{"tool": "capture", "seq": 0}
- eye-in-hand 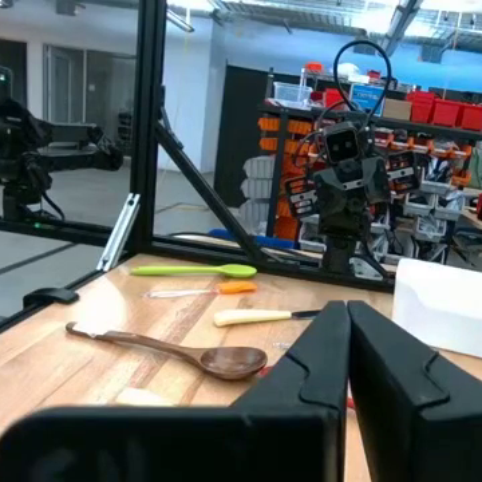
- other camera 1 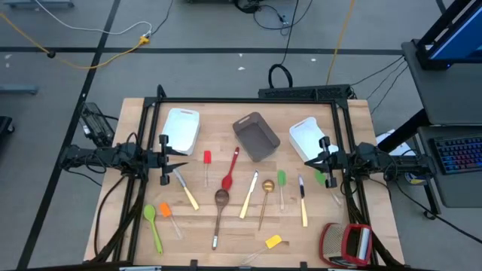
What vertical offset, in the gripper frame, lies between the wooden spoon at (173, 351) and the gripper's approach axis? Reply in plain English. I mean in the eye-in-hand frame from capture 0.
Relative to where the jaws point in the wrist view, the wooden spoon at (173, 351) is 21.8 cm down.
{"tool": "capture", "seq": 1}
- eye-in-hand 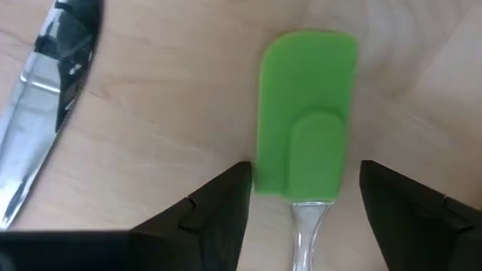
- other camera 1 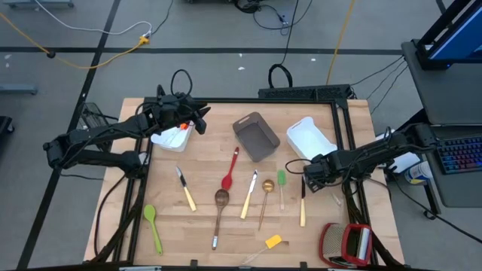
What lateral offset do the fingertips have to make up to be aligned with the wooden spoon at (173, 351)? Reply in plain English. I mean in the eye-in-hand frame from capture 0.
Measured sideways from the fingers, the position of the wooden spoon at (173, 351) is 15.2 cm left.
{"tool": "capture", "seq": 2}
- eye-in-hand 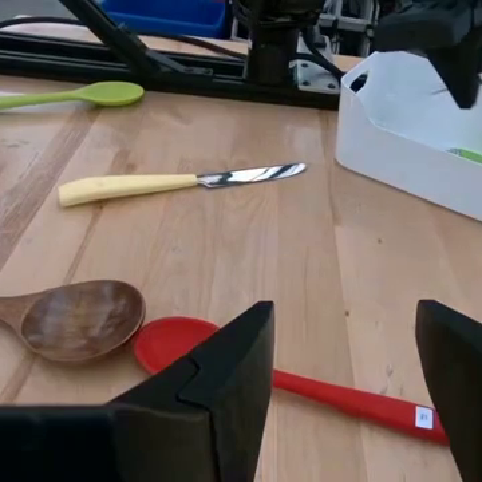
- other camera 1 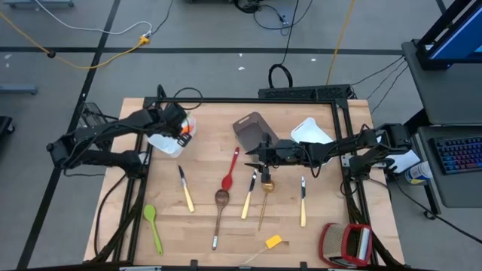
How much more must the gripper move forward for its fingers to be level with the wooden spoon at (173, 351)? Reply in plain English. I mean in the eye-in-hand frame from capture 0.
The along-axis distance from the fingertips to the wooden spoon at (173, 351) works out to 30.2 cm.
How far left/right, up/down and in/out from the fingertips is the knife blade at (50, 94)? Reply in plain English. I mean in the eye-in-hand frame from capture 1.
Relative to the gripper's fingertips, the knife blade at (50, 94) is positioned 8.3 cm left, 3.2 cm up and 0.7 cm back.
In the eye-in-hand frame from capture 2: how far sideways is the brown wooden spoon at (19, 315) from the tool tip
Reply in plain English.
Measured left/right from the fingertips, the brown wooden spoon at (19, 315) sits 17.8 cm left.
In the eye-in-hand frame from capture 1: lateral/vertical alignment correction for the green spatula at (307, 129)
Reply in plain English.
The alignment correction needed for the green spatula at (307, 129) in the gripper's frame is 0.0 cm right and 1.9 cm up.
